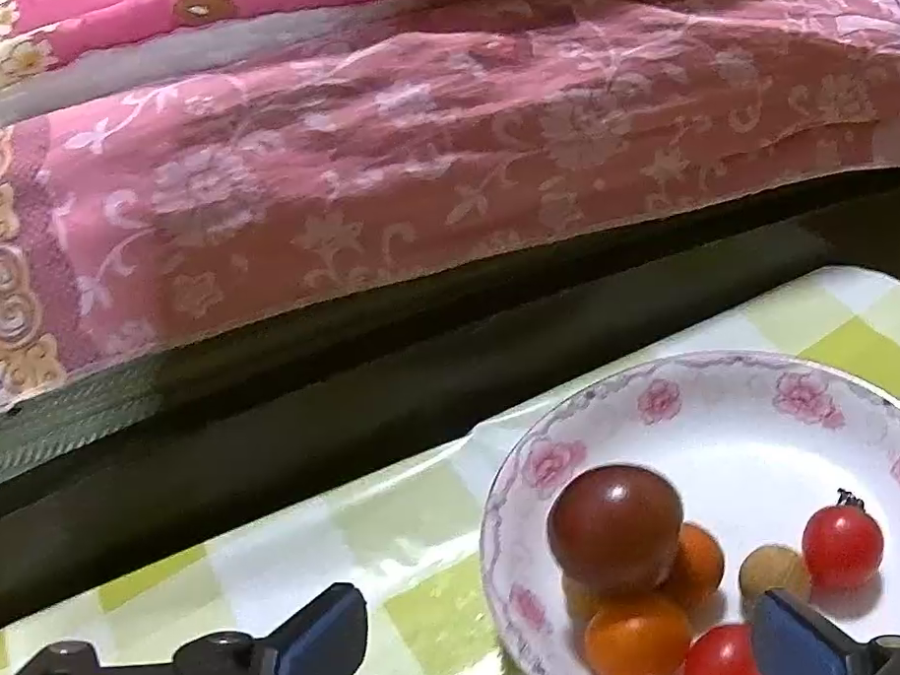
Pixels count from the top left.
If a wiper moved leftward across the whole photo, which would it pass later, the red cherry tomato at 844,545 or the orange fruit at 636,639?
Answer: The orange fruit
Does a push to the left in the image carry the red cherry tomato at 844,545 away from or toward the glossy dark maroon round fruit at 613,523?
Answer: Toward
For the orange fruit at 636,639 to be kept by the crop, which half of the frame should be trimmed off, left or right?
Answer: Left
